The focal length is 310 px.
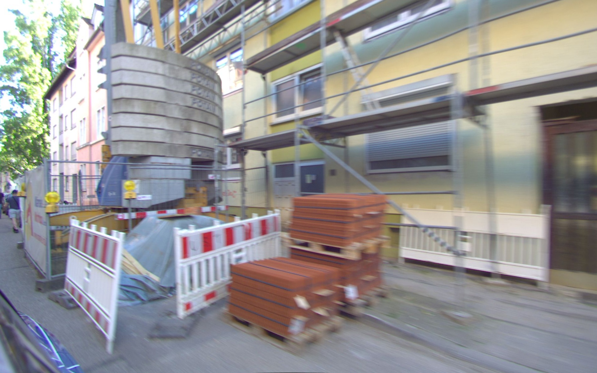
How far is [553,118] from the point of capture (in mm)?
4473

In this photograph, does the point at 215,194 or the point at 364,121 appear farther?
the point at 215,194

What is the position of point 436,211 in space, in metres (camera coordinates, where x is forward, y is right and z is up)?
(5.46, 2.51, -0.45)

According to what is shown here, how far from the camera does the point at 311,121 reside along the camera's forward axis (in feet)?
20.7

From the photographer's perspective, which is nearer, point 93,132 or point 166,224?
point 166,224

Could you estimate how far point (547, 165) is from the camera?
14.9ft

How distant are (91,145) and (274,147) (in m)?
20.2

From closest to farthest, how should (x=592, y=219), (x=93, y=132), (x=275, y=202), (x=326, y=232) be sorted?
(x=592, y=219) → (x=326, y=232) → (x=275, y=202) → (x=93, y=132)

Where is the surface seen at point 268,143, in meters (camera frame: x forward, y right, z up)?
(7.14, -0.59, 0.95)

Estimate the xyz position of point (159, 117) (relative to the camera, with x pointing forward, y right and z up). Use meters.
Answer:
(6.55, -2.83, 1.39)

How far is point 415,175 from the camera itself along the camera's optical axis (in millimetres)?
5779

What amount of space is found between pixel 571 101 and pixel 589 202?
4.55 feet

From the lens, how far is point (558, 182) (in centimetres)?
448

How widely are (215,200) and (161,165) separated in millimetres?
1739

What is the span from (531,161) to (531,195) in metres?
0.49

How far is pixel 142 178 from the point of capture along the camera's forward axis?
21.4 feet

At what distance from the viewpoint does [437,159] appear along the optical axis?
18.2 feet

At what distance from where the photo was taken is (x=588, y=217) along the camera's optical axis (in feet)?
14.0

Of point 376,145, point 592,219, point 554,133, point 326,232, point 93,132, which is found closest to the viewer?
point 592,219

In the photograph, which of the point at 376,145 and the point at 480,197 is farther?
the point at 376,145

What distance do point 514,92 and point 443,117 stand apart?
125cm

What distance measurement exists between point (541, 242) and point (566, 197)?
2.38ft

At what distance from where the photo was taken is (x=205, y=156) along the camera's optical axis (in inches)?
290
